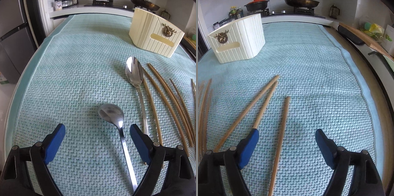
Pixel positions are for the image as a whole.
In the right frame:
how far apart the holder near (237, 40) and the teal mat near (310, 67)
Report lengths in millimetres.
204 millimetres

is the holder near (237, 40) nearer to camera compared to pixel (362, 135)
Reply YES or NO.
NO

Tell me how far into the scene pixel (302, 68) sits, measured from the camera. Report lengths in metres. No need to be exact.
0.21 metres

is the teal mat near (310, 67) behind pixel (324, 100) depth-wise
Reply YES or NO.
YES

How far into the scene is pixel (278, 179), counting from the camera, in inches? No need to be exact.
4 inches

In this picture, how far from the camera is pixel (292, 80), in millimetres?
188 millimetres

